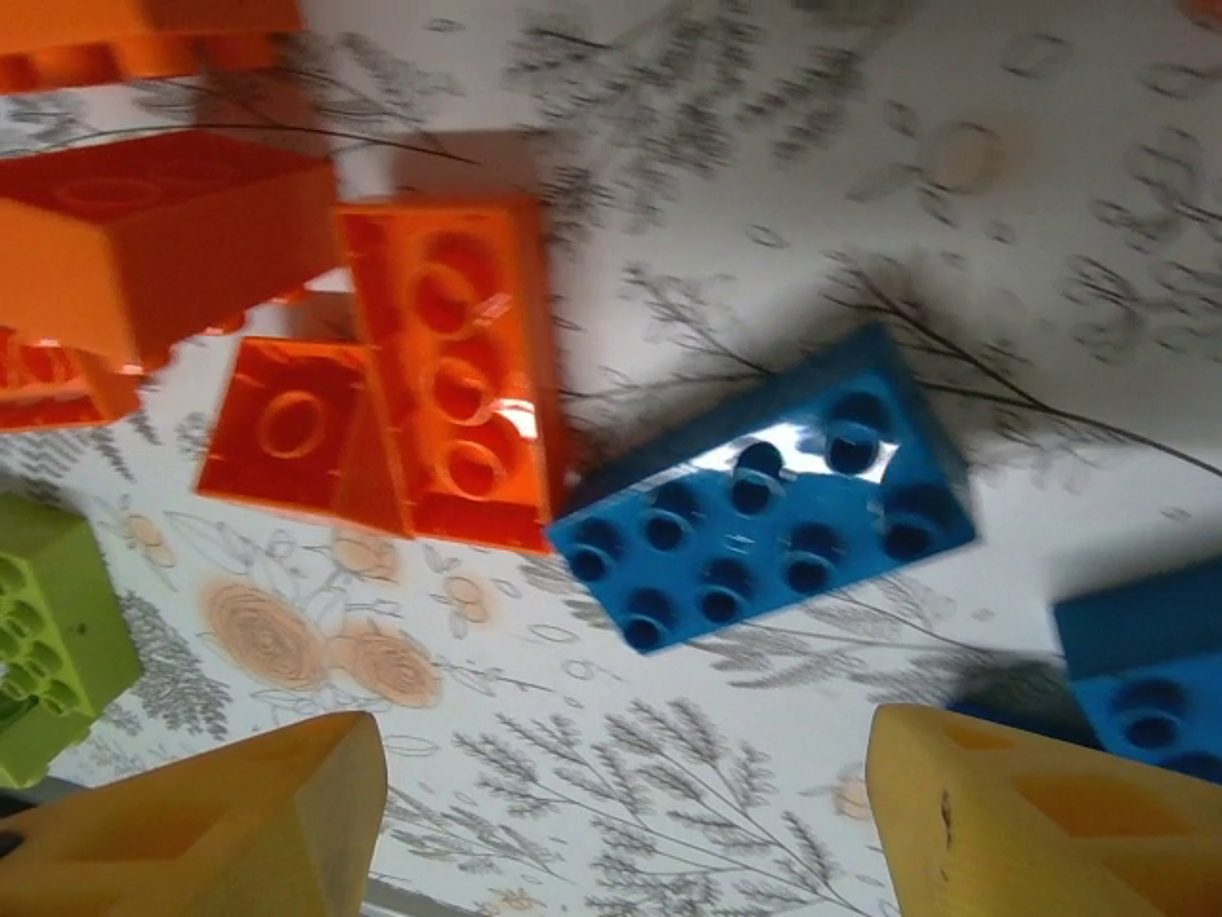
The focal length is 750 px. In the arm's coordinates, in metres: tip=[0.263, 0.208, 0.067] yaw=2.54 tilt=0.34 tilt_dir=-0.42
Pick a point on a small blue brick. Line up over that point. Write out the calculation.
Small blue brick: at (1138, 640)
Going straight down, the gripper lands at: (694, 574)
Offset right in the image ≈ 0.067 m
Offset up in the image ≈ -0.002 m
Image right, in the arm's axes = (cos(yaw), sin(yaw)) = (cos(2.54), sin(2.54)) = (-0.824, 0.566)
Image up, in the arm's axes = (-sin(yaw), cos(yaw)) = (-0.566, -0.824)
Move = offset right × image right + offset up × image up = 0.067 × (-0.824, 0.566) + (-0.002) × (-0.566, -0.824) = (-0.054, 0.040) m
Target = tip + move = (0.263, 0.208) + (-0.054, 0.040) = (0.209, 0.248) m
Length of the move = √((-0.054)² + 0.040²) = 0.067 m
Lined up before the move (within 0.02 m)? 0.067 ≥ 0.02, so no
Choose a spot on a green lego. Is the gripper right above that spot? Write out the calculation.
Green lego: at (69, 658)
Going straight down, the gripper lands at: (694, 574)
Offset right in the image ≈ -0.180 m
Offset up in the image ≈ -0.073 m
Image right, in the arm's axes = (cos(yaw), sin(yaw)) = (cos(2.54), sin(2.54)) = (-0.824, 0.566)
Image up, in the arm's axes = (-sin(yaw), cos(yaw)) = (-0.566, -0.824)
Move = offset right × image right + offset up × image up = -0.180 × (-0.824, 0.566) + (-0.073) × (-0.566, -0.824) = (0.190, -0.042) m
Target = tip + move = (0.263, 0.208) + (0.190, -0.042) = (0.453, 0.166) m
Length of the move = √(0.190² + (-0.042)²) = 0.195 m
Lined up (within 0.02 m)? 0.195 ≥ 0.02, so no
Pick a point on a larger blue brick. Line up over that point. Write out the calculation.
Larger blue brick: at (821, 482)
Going straight down, the gripper lands at: (694, 574)
Offset right in the image ≈ 0.018 m
Offset up in the image ≈ 0.021 m
Image right, in the arm's axes = (cos(yaw), sin(yaw)) = (cos(2.54), sin(2.54)) = (-0.824, 0.566)
Image up, in the arm's axes = (-sin(yaw), cos(yaw)) = (-0.566, -0.824)
Move = offset right × image right + offset up × image up = 0.018 × (-0.824, 0.566) + 0.021 × (-0.566, -0.824) = (-0.027, -0.007) m
Target = tip + move = (0.263, 0.208) + (-0.027, -0.007) = (0.236, 0.201) m
Length of the move = √((-0.027)² + (-0.007)²) = 0.028 m
Lined up before the move (within 0.02 m)? 0.028 ≥ 0.02, so no
